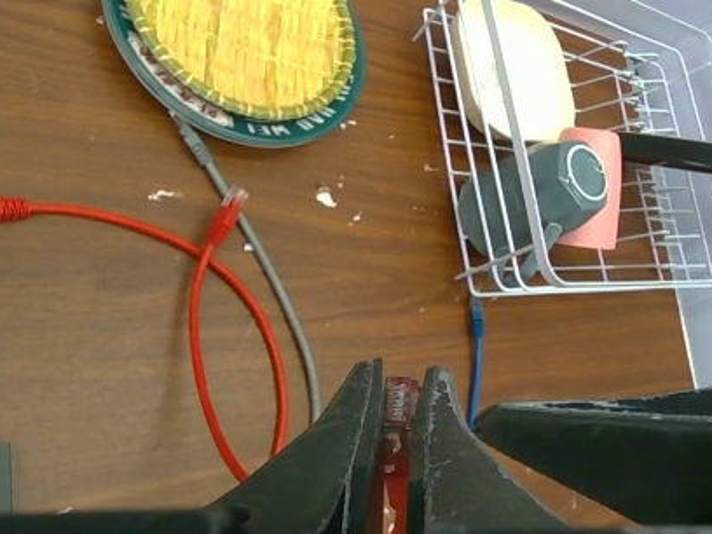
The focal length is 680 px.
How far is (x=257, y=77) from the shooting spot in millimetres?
516

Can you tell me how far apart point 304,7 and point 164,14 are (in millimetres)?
118

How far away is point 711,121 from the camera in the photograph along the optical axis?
80.2cm

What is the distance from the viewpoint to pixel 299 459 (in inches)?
3.68

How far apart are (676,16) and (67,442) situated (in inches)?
31.35

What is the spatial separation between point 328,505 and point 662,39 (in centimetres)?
89.9

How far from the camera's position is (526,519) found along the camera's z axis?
70 mm

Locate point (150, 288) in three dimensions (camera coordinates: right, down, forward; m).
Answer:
(-0.132, 0.014, 0.462)

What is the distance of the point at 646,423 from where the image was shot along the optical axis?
15.9 centimetres

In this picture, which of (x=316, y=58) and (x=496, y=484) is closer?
(x=496, y=484)

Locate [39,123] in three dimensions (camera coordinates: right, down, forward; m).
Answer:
(-0.198, -0.091, 0.455)

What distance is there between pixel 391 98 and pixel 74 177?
0.279 metres

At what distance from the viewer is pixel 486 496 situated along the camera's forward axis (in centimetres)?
7.9

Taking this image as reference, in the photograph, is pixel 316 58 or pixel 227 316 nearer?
pixel 227 316

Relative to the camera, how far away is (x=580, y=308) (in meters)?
0.669

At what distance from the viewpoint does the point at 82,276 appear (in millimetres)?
443

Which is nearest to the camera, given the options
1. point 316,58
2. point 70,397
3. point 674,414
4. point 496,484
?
point 496,484
